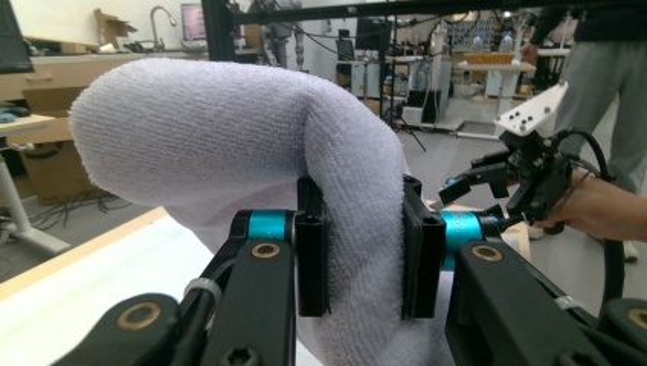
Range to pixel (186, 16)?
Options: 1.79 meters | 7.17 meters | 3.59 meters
3.59 meters
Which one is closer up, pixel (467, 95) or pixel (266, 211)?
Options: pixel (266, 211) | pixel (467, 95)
pixel (266, 211)
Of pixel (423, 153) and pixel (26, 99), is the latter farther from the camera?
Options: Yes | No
No
